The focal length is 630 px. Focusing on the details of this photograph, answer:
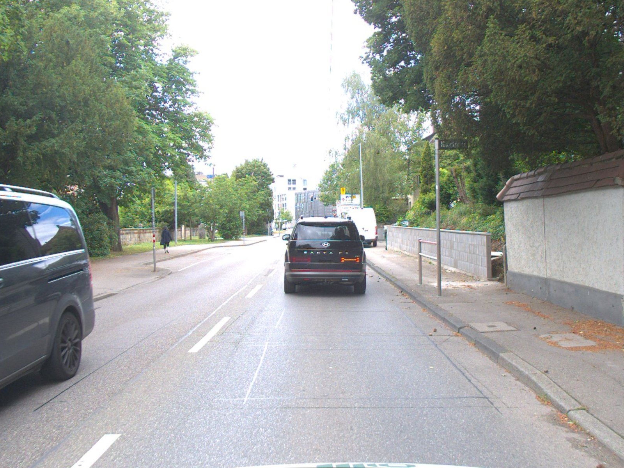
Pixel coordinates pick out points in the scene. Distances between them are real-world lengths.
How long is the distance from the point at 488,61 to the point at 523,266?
563 centimetres

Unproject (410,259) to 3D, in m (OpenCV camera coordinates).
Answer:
(3.72, 0.91, 23.74)

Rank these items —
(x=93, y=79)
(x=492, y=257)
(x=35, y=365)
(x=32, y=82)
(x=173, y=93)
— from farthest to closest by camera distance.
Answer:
1. (x=173, y=93)
2. (x=93, y=79)
3. (x=32, y=82)
4. (x=492, y=257)
5. (x=35, y=365)

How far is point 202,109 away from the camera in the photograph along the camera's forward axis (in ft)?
136

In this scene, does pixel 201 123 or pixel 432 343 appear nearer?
pixel 432 343

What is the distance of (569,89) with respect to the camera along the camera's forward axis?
929 cm

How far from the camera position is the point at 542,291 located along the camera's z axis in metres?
11.3

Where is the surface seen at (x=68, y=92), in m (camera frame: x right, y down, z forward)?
(-8.27, -4.57, 21.65)

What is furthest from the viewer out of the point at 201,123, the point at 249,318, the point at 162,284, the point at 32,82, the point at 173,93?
the point at 201,123

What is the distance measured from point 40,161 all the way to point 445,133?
1480cm

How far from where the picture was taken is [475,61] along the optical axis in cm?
821

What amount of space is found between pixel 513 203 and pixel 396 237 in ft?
68.1

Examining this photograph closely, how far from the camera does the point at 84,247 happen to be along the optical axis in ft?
23.5

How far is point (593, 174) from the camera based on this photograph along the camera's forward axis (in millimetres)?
8930

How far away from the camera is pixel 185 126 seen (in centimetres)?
4107

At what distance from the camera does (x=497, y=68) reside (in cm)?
775

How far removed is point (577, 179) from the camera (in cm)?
962

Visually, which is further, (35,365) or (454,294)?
(454,294)

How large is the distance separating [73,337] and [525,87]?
5972 millimetres

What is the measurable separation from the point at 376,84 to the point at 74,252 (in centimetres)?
1412

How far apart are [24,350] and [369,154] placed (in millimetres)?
54177

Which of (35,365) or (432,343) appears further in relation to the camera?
(432,343)

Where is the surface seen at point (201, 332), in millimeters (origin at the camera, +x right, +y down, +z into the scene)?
(-1521, 1283, 8717)
